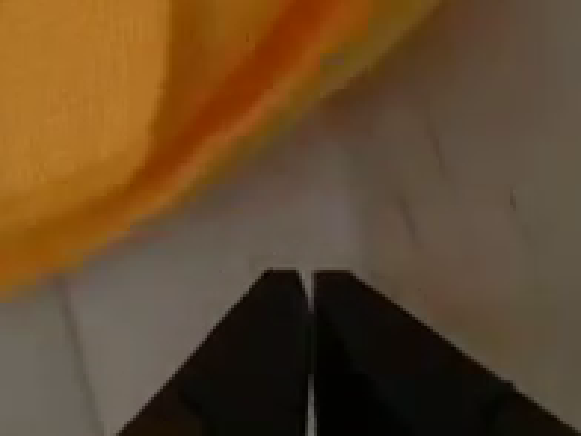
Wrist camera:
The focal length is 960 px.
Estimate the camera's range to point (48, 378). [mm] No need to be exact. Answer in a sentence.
From the viewpoint of this photo, point (48, 378) is 159mm away.
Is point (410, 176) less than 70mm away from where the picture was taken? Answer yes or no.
No
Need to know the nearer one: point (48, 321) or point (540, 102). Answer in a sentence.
For point (48, 321) versus point (540, 102), closer to the camera is point (540, 102).
